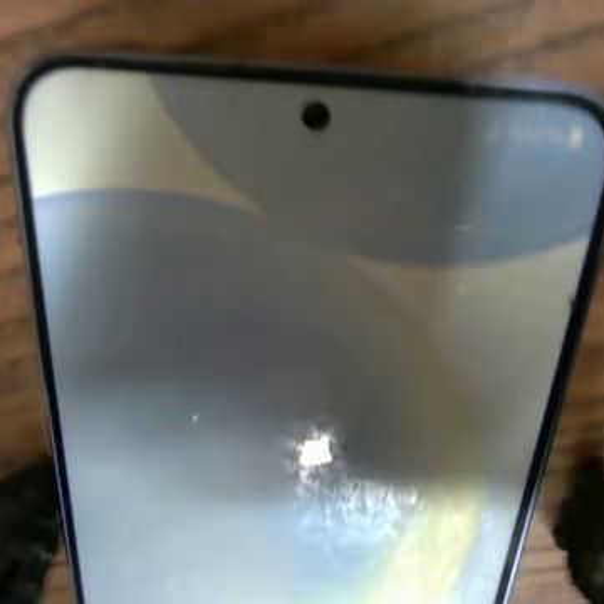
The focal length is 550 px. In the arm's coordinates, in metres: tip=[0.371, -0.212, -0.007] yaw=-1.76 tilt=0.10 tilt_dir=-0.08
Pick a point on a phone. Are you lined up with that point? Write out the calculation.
Phone: at (314, 234)
Where the gripper would land: (316, 496)
Gap right in the picture ≈ 0.000 m
Gap up in the picture ≈ 0.049 m
Picture right, in the arm's axes = (cos(yaw), sin(yaw)) = (cos(-1.76), sin(-1.76)) = (-0.188, -0.982)
Picture up, in the arm's axes = (-sin(yaw), cos(yaw)) = (0.982, -0.188)
Move = gap right × picture right + gap up × picture up = 0.000 × (-0.188, -0.982) + 0.049 × (0.982, -0.188) = (0.048, -0.009) m
New position = tip + move = (0.371, -0.212) + (0.048, -0.009) = (0.419, -0.221) m
Distance to move = √(0.048² + (-0.009)²) = 0.049 m
Lined up (within 0.02 m)? 0.049 ≥ 0.02, so no
